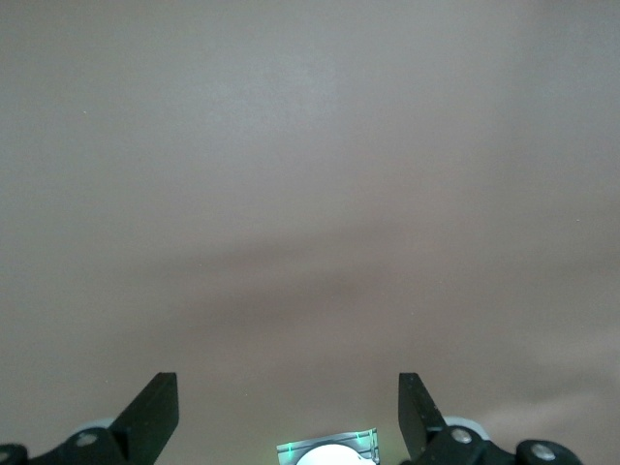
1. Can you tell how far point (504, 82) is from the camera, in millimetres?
612 millimetres.
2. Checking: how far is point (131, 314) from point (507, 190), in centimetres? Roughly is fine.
About 68 centimetres apart.
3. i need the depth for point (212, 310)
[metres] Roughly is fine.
Its depth is about 0.64 metres.
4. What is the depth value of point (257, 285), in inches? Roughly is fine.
Depth: 25 inches.
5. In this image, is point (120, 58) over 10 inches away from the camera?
yes
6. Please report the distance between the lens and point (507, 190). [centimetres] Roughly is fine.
It's 65 centimetres away.
